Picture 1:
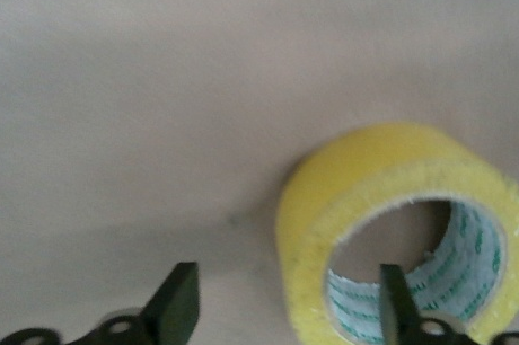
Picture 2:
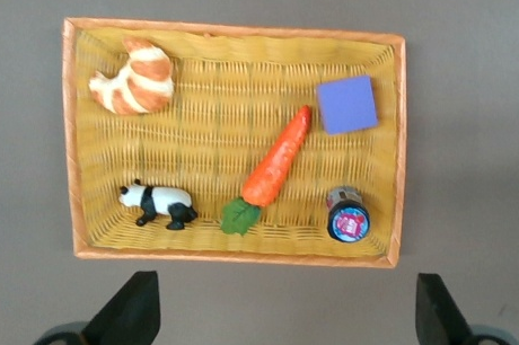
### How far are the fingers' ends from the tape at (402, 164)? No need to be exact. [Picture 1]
3 inches

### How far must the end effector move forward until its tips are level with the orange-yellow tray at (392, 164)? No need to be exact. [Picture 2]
14 inches

